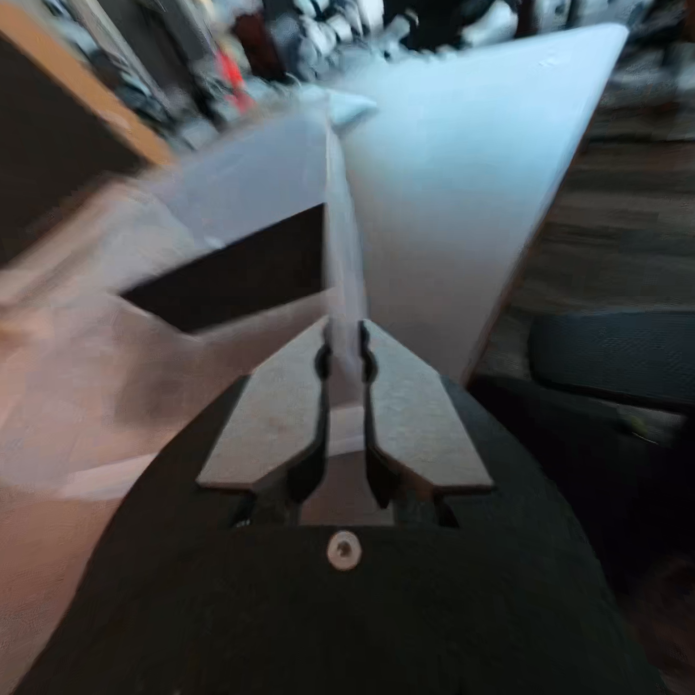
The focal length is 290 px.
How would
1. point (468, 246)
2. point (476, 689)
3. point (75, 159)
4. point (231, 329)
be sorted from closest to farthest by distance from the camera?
point (476, 689) < point (468, 246) < point (231, 329) < point (75, 159)

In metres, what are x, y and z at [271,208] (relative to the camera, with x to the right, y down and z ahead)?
(-0.083, -0.152, 0.319)

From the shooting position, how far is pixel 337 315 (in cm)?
13.2

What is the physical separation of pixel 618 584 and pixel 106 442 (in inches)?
15.71

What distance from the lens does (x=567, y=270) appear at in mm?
1042

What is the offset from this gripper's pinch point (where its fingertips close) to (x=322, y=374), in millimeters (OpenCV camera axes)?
(-9, 25, -40)

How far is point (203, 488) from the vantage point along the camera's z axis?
6.3 centimetres

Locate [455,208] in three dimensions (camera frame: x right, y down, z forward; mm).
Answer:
(107, -136, 287)

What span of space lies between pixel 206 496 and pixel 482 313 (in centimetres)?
21.2

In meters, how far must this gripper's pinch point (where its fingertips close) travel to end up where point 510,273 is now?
0.155

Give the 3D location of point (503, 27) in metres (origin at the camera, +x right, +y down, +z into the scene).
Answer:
(0.802, -1.643, 1.497)

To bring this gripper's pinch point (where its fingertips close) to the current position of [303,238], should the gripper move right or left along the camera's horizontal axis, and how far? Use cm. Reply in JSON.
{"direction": "left", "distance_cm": 3.3}

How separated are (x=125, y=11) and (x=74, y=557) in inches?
40.27

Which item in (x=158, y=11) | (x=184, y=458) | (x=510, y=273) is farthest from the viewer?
(x=158, y=11)

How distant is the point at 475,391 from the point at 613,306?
3.021ft

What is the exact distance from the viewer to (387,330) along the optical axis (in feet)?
0.774

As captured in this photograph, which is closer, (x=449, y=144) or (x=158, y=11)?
(x=449, y=144)

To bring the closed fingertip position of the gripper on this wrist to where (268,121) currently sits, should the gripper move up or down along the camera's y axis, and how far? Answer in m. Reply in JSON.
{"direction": "up", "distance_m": 0.200}

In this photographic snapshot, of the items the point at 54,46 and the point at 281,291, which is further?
the point at 54,46

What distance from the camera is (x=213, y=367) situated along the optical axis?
26.5cm

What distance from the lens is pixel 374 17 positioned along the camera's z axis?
140.24 inches

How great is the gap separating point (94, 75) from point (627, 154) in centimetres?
183.1

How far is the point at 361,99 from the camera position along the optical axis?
48.8 centimetres

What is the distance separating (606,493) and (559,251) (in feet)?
3.695

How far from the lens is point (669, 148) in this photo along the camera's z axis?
120.2cm

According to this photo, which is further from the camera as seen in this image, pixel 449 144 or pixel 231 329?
pixel 449 144

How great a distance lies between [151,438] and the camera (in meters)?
0.235
